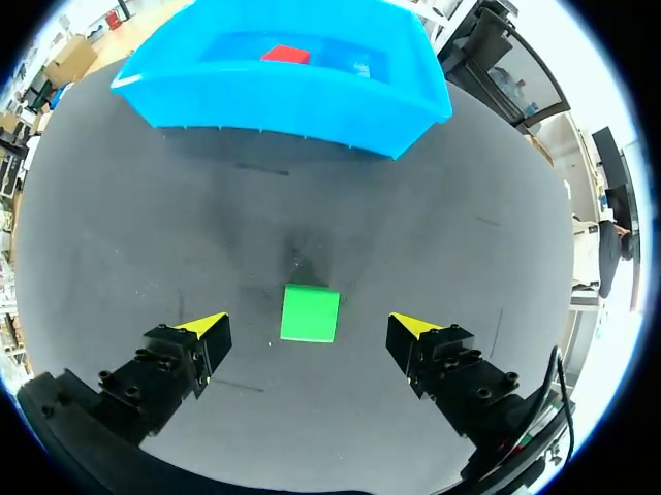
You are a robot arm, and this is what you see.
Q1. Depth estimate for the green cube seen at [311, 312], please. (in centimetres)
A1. 10.8 centimetres.

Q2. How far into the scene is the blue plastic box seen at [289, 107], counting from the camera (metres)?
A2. 0.116 metres.

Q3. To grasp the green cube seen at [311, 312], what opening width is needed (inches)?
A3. 1.1 inches.

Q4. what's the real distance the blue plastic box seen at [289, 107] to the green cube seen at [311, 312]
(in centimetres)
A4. 12.0 centimetres.

